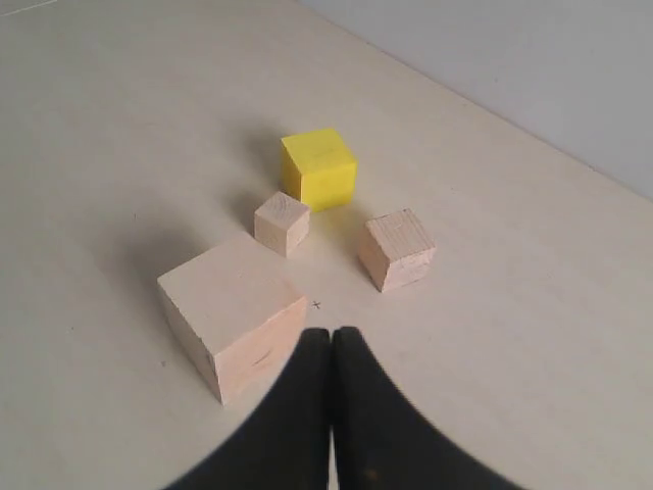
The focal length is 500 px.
Could you check which is nearer to the camera, the spot at pixel [23, 51] or the spot at pixel [649, 188]?
The spot at pixel [649, 188]
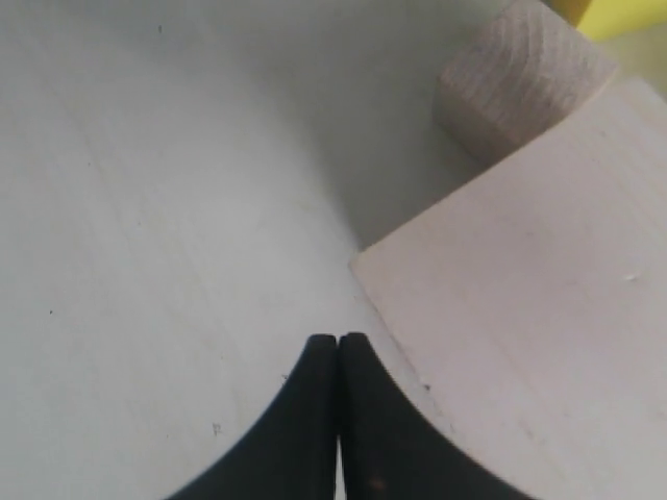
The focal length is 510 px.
Could you check which is nearer to the camera, the spot at pixel [499, 83] or the spot at pixel [52, 363]?
The spot at pixel [499, 83]
